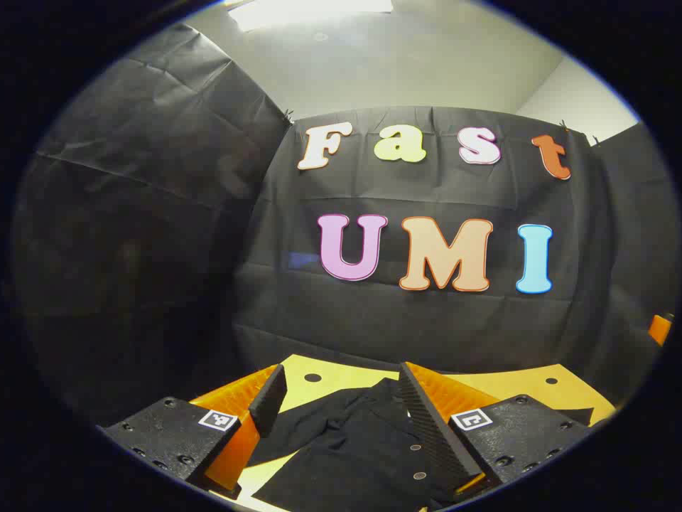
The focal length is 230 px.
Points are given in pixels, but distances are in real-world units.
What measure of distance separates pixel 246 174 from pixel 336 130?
0.533m

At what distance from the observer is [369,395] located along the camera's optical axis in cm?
48.0

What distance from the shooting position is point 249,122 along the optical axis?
0.839 meters

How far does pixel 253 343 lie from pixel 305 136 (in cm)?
125.7

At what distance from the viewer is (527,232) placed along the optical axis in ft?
2.074

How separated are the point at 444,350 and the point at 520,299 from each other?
0.364m

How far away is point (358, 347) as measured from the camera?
832 mm

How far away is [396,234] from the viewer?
0.851m

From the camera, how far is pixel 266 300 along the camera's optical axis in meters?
0.977

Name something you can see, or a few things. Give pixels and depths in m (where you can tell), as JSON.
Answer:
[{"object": "black button shirt", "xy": [352, 441]}, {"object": "yellow desk", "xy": [332, 372], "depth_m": 0.625}]

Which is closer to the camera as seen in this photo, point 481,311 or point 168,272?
point 168,272

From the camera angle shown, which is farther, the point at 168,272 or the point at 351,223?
the point at 351,223

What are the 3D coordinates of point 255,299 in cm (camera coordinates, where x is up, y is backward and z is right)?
(-23.1, -98.1, -40.1)

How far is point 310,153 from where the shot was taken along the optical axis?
1049 mm

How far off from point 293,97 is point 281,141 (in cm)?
36.3

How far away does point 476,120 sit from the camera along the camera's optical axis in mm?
755

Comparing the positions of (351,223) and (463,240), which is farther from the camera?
(351,223)

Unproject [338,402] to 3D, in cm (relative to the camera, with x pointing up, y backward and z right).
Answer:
(-40.8, -44.2, -0.8)
